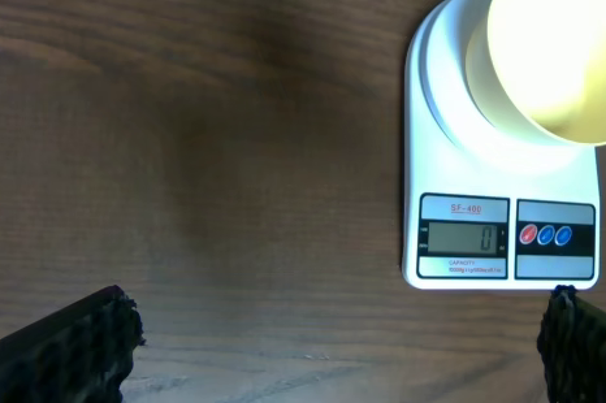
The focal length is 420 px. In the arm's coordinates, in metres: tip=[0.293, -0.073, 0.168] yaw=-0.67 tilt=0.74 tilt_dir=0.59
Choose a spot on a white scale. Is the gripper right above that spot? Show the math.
White scale: at (502, 193)
Spot straight below the gripper: (264, 288)
Offset right in the image: about 0.157 m
Offset up in the image: about 0.064 m
Image right, in the arm's axes = (cos(yaw), sin(yaw)) = (cos(-0.67), sin(-0.67)) = (0.784, -0.621)
Image up, in the arm's axes = (-sin(yaw), cos(yaw)) = (0.621, 0.784)
Move = offset right * image right + offset up * image up = 0.157 * (0.784, -0.621) + 0.064 * (0.621, 0.784) = (0.163, -0.047) m
Goal = tip + move = (0.293, -0.073) + (0.163, -0.047) = (0.456, -0.120) m
Length of the move = sqrt(0.163^2 + (-0.047)^2) = 0.170 m
Lined up (within 0.02 m)? 0.170 >= 0.02, so no
